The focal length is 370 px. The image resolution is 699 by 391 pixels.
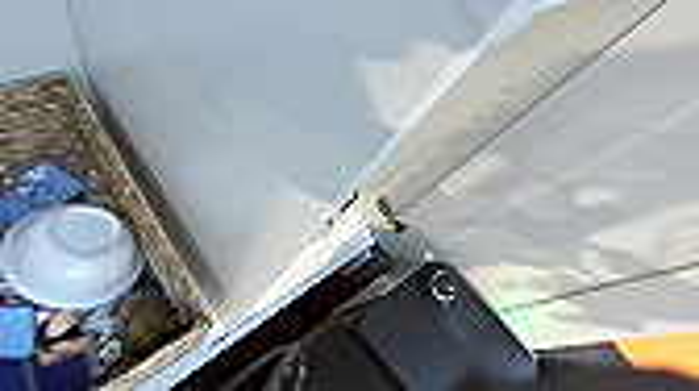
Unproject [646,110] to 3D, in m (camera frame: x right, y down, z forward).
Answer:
(0.337, -0.107, 0.412)

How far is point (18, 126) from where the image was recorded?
0.591m

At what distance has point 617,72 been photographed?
0.410 m

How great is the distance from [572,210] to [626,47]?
23.0 cm

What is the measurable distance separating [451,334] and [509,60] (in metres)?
0.439

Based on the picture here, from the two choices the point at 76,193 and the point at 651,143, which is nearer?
the point at 651,143

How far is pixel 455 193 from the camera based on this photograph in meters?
0.665

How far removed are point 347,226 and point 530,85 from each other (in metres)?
0.516

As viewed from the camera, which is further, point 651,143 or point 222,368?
point 222,368

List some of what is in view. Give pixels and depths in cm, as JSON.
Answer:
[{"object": "open white wardrobe door", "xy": [501, 114], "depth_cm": 52.1}, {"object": "wicker basket", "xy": [97, 197], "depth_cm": 64.1}]

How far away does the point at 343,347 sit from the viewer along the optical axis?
2.016ft

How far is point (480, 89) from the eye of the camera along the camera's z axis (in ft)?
1.728

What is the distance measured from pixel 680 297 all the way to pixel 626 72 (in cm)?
32.8

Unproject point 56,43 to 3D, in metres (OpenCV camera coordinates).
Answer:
(-0.410, -0.231, 0.526)

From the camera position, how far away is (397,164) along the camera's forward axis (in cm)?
72.4

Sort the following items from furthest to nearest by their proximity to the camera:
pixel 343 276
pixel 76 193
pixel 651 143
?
1. pixel 343 276
2. pixel 76 193
3. pixel 651 143

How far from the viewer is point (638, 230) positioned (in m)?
0.495

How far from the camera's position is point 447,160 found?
0.636 meters
